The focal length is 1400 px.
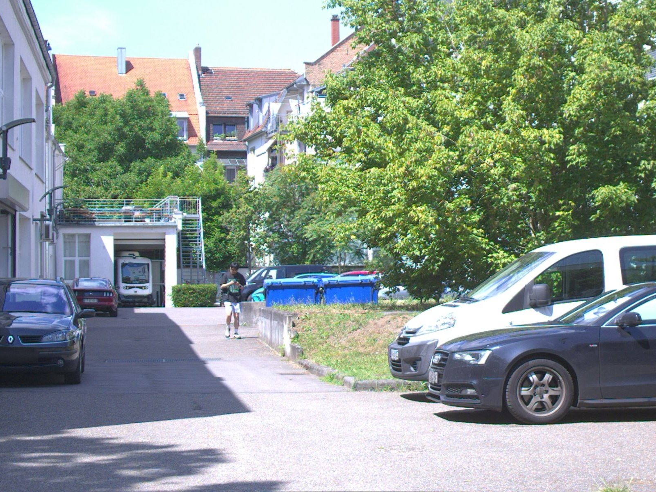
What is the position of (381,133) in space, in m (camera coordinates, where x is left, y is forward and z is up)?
(-1.06, 27.67, 2.21)

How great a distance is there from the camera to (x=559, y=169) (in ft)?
78.8

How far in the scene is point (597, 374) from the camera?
13.2m

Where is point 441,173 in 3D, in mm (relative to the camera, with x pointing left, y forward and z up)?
(-1870, 23068, 1185)

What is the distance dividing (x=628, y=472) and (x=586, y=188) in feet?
48.6

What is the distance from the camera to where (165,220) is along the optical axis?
7740 centimetres

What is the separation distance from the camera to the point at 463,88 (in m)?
29.2

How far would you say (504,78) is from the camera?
2435 centimetres

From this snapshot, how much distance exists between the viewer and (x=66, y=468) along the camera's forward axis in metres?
10.6

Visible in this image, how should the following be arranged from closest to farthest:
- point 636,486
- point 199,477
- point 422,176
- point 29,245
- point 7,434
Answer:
point 636,486 → point 199,477 → point 7,434 → point 422,176 → point 29,245

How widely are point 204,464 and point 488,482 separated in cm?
242

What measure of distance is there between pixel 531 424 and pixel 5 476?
16.9 feet

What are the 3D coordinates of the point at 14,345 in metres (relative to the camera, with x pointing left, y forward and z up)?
(4.05, 18.20, -1.28)

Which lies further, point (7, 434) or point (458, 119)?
point (458, 119)

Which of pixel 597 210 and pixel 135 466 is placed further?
pixel 597 210

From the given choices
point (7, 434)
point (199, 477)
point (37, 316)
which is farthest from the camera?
point (37, 316)

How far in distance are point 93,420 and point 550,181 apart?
11427 mm

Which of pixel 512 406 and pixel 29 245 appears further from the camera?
pixel 29 245

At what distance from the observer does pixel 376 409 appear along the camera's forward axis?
15.8 meters

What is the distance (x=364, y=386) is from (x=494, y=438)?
5427 mm

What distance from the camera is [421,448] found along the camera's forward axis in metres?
11.8

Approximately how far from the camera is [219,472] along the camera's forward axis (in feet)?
33.7

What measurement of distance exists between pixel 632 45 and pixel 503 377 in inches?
533
